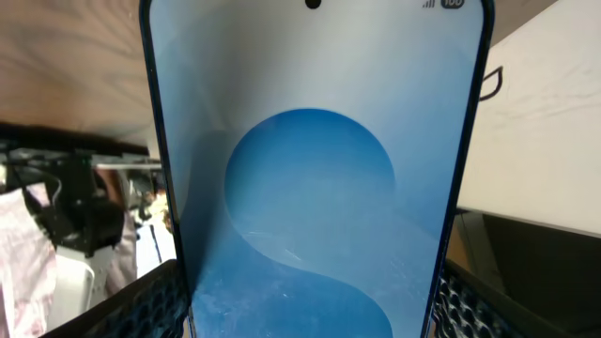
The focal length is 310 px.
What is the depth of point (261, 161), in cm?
7.4
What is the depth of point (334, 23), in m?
0.062
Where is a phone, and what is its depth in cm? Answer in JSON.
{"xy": [314, 92], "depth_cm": 6.7}
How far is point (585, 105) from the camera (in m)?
0.455
